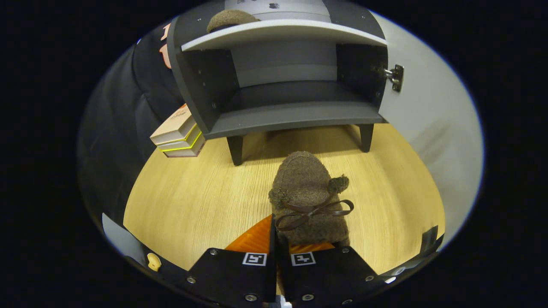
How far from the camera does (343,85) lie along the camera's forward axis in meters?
0.322

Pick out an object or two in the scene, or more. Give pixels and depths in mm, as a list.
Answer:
- light wood-grain floor (192,201): 262 mm

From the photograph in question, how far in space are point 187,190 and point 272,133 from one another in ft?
0.930

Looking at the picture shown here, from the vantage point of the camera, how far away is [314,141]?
333mm

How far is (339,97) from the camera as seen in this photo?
9.99 inches

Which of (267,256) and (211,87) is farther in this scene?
(211,87)

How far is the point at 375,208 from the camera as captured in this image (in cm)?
18.2

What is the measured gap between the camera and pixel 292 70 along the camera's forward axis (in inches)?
13.92

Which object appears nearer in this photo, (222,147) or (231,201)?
(231,201)

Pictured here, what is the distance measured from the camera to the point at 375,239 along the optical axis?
0.464 ft

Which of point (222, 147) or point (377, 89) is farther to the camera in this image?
point (222, 147)

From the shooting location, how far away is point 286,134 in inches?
14.69

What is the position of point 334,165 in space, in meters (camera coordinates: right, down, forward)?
(0.115, 0.013, 0.268)

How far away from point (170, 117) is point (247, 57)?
34.9 centimetres

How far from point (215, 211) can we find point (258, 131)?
0.639 ft

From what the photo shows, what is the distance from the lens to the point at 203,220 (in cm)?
22.6

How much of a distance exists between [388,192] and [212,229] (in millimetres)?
340

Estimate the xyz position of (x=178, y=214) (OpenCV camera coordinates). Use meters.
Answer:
(-0.224, 0.146, 0.237)
